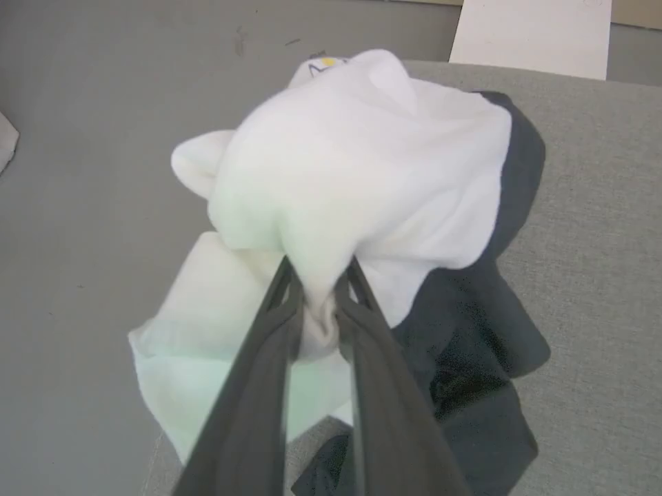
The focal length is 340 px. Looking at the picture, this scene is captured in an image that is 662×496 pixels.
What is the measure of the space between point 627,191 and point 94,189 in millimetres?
957

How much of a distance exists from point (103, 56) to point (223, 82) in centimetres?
42.1

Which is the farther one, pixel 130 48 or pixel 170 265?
pixel 130 48

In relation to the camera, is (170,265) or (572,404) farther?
(170,265)

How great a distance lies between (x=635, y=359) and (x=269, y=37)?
0.874 metres

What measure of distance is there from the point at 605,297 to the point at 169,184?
77.6cm

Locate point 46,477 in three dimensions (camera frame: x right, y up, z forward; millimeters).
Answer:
(-592, -484, 649)

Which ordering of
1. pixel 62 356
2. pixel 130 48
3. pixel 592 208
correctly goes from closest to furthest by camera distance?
pixel 592 208 < pixel 62 356 < pixel 130 48

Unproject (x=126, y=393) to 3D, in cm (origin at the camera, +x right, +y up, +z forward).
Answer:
(-41.4, -29.5, 65.8)

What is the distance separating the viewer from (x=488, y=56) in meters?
0.524

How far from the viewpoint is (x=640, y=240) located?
0.226 metres

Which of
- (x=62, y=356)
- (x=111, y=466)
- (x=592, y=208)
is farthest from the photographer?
(x=62, y=356)

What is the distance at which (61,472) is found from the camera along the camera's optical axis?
64.6 centimetres

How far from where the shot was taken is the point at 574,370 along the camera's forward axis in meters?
0.216

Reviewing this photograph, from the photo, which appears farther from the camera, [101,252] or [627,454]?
[101,252]

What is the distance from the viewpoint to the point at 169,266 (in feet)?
2.305

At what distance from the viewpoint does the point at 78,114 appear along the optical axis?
0.846 meters

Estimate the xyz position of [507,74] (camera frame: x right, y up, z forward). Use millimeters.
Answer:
(143, 142, 280)

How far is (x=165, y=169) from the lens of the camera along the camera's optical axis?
756mm

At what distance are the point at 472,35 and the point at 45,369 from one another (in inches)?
42.02

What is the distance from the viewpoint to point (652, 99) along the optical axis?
254mm

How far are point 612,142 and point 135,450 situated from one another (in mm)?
839

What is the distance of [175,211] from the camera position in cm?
72.9
